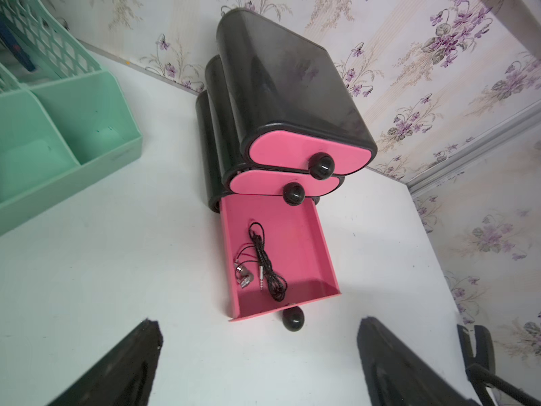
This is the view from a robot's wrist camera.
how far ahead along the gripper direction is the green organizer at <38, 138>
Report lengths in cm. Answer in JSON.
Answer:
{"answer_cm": 19.3}
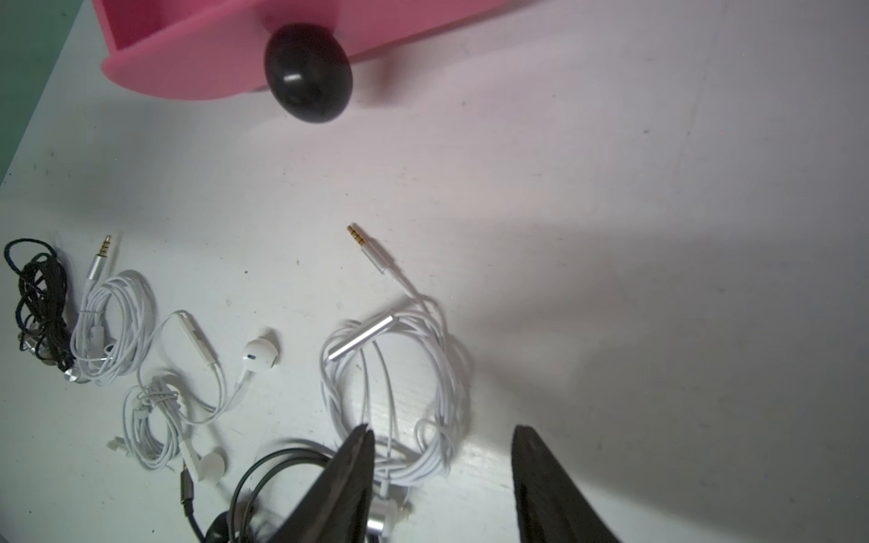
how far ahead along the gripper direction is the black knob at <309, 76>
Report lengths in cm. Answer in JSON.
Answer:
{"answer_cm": 6.3}
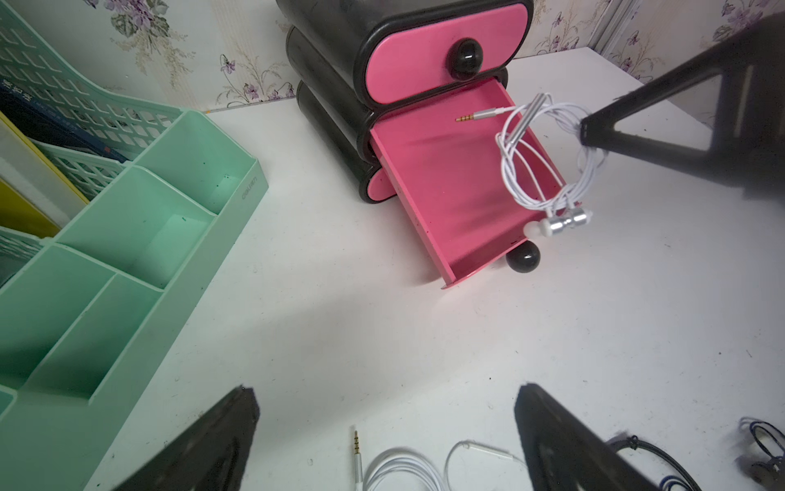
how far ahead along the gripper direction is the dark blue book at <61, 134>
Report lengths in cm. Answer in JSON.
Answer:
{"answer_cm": 23.4}
